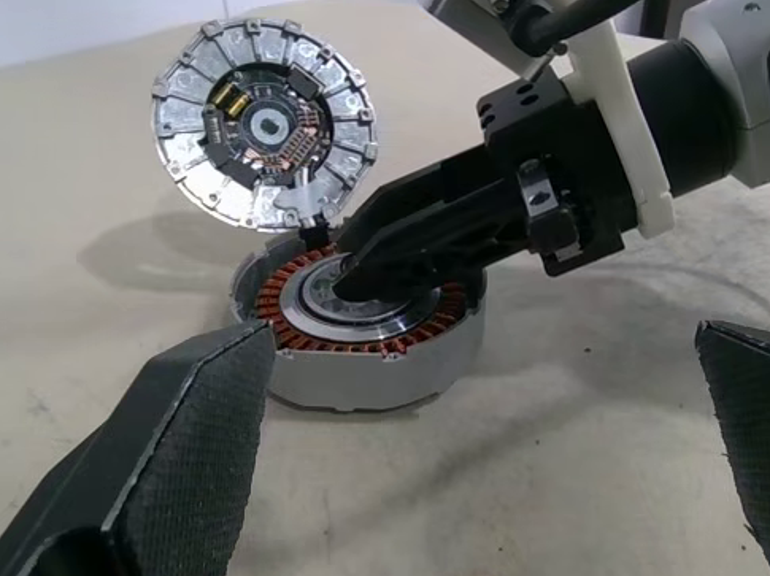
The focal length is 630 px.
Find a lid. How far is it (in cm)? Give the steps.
Position in the image: (264, 115)
Opposite edges: (170, 63), (355, 186)
Size in pixels = sqrt((355 - 170)^2 + (186 - 63)^2) = 222 px
Actual size ≈ 8.5 cm
Distance from the camera = focal length * actual size / size in pixels = 630 * 8.5 / 222 = 24.1 cm
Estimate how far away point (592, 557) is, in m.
0.161
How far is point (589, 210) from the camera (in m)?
0.183
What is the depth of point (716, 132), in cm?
17.9
